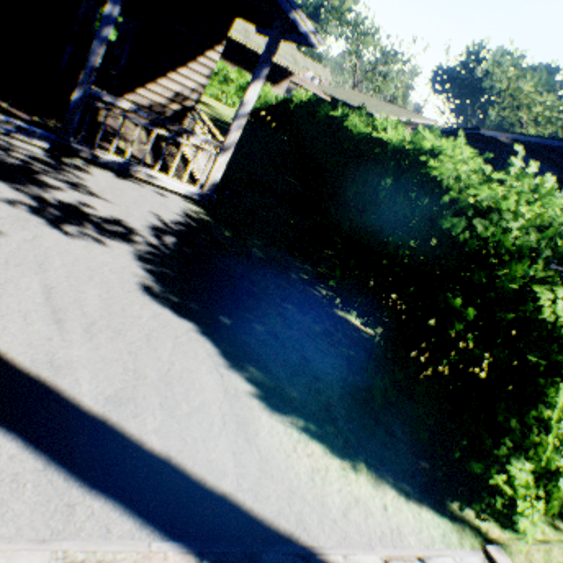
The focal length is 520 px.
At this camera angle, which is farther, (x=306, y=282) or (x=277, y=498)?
(x=306, y=282)

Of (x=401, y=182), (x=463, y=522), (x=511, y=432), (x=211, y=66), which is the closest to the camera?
(x=511, y=432)

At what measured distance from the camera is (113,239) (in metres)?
6.90

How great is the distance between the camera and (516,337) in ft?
14.2

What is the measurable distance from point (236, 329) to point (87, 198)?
327 cm

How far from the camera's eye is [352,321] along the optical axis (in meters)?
8.04

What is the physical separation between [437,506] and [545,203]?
290cm

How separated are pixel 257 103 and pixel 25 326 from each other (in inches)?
1296

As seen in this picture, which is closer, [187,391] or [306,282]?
[187,391]

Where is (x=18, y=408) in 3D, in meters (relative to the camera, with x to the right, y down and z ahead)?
(-1.67, 0.81, 3.74)

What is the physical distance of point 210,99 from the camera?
111 ft

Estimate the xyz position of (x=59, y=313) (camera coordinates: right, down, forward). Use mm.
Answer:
(-1888, 261, 4930)

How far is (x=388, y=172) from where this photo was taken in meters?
7.72

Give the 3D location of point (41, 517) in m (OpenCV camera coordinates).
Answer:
(-1.25, 1.26, 3.09)

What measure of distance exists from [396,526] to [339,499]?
0.51m

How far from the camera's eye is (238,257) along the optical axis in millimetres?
8374

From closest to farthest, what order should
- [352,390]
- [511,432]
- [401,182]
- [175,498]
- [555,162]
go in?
[175,498], [511,432], [352,390], [401,182], [555,162]

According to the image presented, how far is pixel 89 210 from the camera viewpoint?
7.44 m

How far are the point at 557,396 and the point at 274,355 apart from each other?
9.68 feet

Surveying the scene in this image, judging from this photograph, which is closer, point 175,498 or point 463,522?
point 175,498

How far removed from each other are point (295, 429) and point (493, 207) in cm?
274

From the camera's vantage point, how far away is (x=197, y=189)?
10.2m

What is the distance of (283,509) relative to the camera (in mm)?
3851
